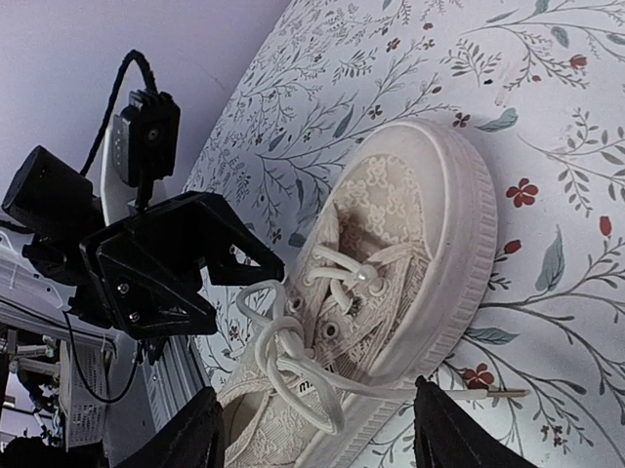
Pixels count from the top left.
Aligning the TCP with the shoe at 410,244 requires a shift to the right.
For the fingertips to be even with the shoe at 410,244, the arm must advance 2.3 inches.
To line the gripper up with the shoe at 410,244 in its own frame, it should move 1.6 inches right and 1.0 inches up.
